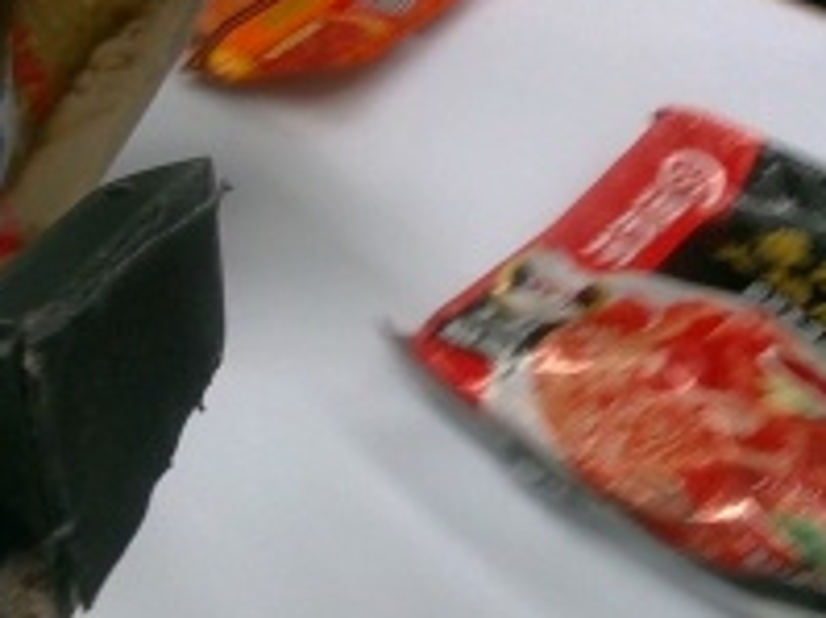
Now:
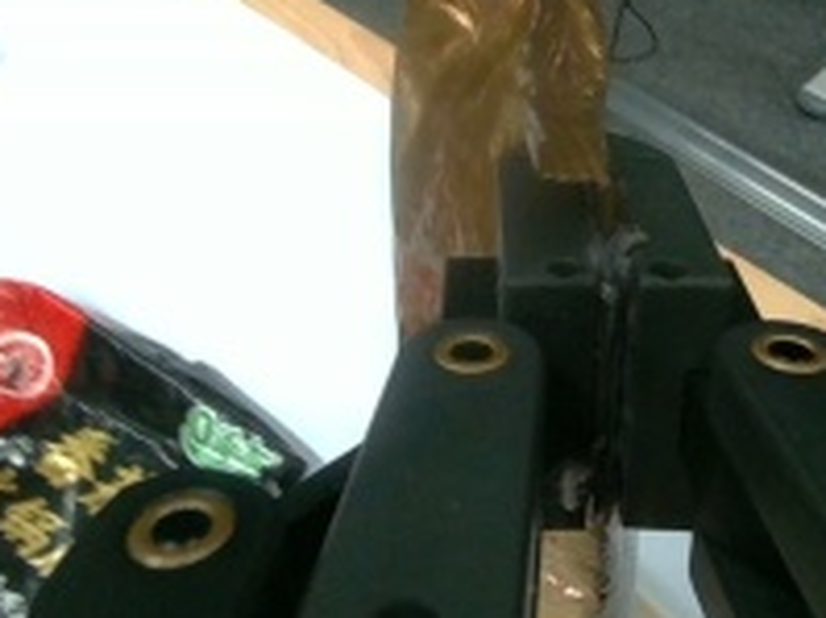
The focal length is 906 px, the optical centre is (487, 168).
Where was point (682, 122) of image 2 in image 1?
out of view
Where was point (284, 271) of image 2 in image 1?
out of view
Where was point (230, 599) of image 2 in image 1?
on the gripper
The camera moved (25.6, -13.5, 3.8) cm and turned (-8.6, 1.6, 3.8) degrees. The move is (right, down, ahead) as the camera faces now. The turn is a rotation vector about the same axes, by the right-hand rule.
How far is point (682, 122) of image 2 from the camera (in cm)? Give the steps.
Same point in image 1: out of view, so can't triangulate
Depth ≈ 141.7 cm
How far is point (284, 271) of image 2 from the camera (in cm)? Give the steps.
Same point in image 1: out of view, so can't triangulate
Depth ≈ 40.2 cm
